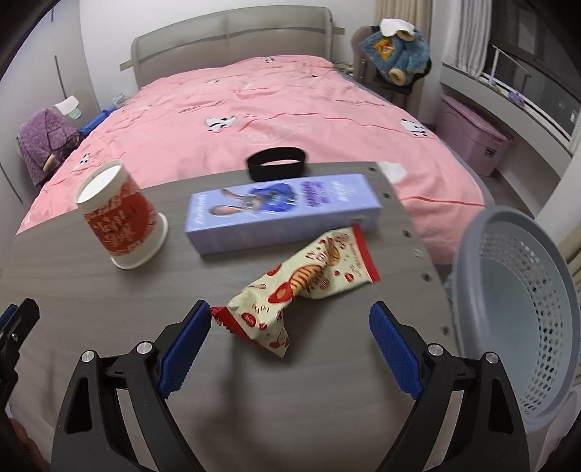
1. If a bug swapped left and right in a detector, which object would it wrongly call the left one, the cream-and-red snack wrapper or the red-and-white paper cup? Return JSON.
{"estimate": "the cream-and-red snack wrapper"}
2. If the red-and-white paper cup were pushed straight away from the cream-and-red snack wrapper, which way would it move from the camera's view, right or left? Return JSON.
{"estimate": "left"}
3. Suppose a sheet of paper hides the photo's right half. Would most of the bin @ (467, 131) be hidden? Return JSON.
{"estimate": "yes"}
